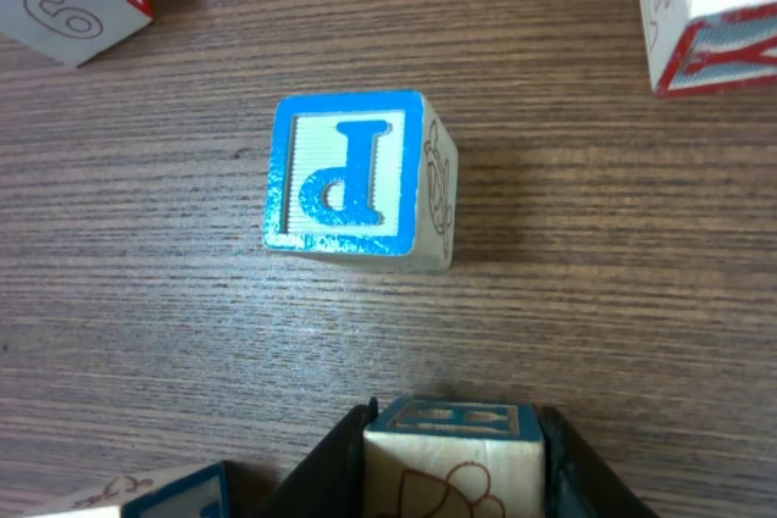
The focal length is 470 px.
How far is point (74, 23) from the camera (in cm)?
12.3
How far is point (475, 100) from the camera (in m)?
0.114
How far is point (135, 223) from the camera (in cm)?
13.1
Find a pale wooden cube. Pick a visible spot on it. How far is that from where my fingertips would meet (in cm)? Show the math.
Where the fingertips would meet: pixel (453, 428), depth ≈ 9.5 cm
Pale wooden cube: pixel (453, 462), depth ≈ 7.6 cm
Ahead = object depth − fingertip depth = 7.6 − 9.5 = -1.9 cm
Right of the fingertips ≈ 0.0 cm
Down from the fingertips ≈ -0.2 cm
Straight-line distance = √(ahead² + right² + down²) = √((-1.9)² + 0.0² + (-0.2)²) = 1.9 cm
